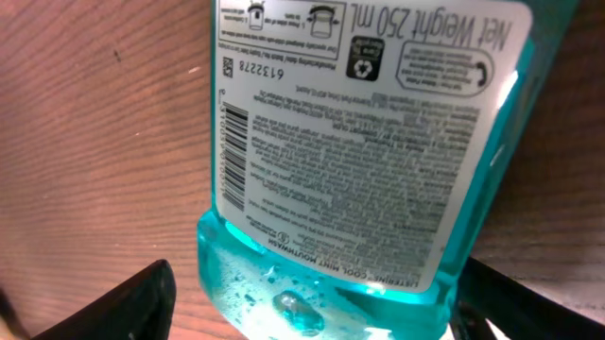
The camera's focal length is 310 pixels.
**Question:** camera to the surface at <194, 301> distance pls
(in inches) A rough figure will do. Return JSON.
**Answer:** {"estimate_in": 6}

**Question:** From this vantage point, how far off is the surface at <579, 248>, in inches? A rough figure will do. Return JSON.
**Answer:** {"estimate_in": 3}

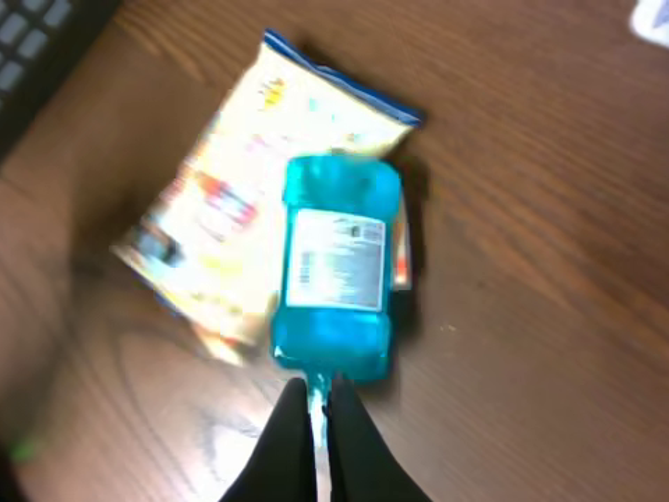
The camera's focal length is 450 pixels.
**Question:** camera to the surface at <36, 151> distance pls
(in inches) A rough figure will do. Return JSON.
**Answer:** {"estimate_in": 17}

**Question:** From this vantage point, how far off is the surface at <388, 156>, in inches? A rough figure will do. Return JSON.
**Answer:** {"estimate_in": 14}

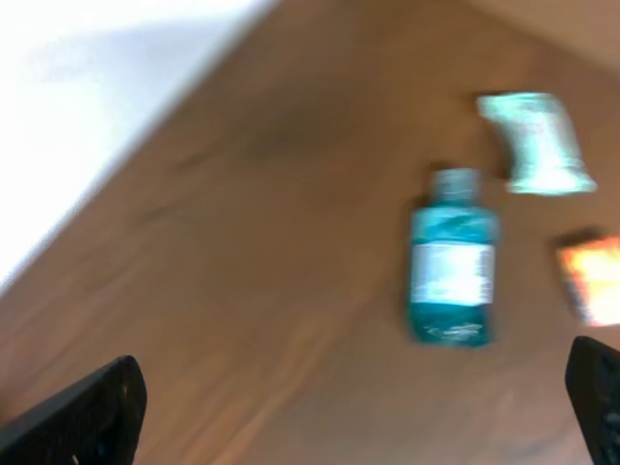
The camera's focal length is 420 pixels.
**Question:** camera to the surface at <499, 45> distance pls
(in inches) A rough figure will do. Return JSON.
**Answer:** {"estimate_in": 19}

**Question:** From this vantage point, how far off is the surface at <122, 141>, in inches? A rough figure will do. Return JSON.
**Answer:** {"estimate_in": 21}

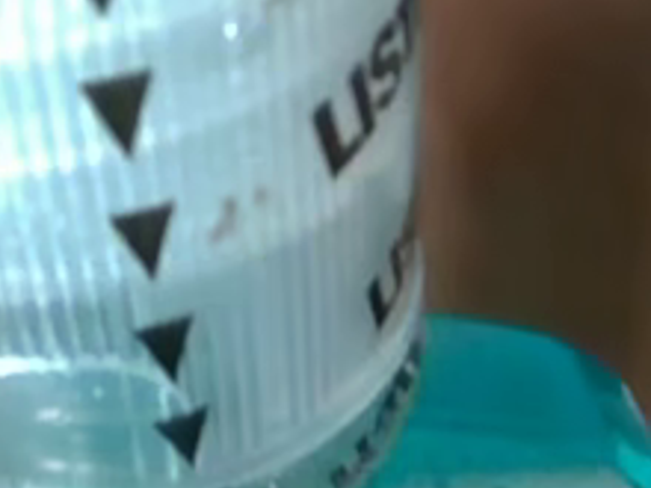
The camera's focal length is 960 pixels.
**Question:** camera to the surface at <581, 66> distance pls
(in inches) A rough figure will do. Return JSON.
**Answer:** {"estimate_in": 10}

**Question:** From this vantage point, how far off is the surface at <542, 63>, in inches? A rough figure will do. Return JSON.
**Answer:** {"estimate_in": 10}

